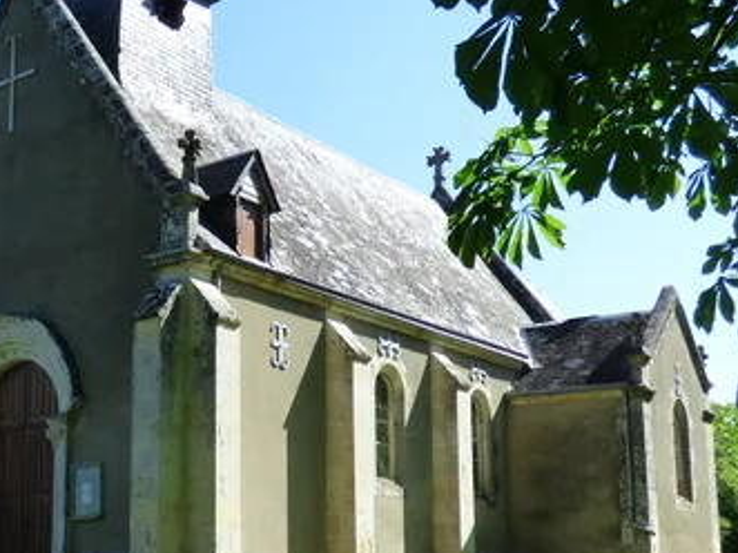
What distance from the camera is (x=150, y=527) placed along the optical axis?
605 inches

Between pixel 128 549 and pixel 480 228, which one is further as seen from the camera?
pixel 128 549

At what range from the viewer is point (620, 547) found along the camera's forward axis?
23.1 metres

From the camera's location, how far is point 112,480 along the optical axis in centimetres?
1635

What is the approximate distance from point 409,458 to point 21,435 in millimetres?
7214

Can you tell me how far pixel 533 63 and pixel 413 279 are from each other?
66.7ft

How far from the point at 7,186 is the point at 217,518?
24.5 feet

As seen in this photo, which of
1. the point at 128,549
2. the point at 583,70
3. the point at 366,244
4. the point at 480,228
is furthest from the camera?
the point at 366,244

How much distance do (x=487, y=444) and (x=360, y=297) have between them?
5.73 m

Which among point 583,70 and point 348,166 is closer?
point 583,70

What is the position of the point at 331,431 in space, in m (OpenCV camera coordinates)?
(-0.65, 2.59, 18.51)

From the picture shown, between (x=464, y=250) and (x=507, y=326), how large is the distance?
2157cm

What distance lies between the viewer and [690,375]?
1115 inches

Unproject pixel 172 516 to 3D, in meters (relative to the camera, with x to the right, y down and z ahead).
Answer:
(-2.81, 3.45, 15.52)

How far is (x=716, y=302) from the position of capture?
5.72 m

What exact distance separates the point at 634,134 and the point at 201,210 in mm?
13792

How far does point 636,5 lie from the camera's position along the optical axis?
3805 millimetres

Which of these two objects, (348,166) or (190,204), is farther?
(348,166)

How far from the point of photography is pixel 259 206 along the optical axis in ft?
59.3

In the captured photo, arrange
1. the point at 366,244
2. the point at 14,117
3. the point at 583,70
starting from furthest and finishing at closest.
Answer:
the point at 366,244, the point at 14,117, the point at 583,70

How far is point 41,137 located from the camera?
61.5 ft

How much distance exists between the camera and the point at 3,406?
60.2ft

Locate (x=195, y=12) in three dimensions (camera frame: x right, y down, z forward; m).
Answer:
(-3.50, -5.26, 22.26)
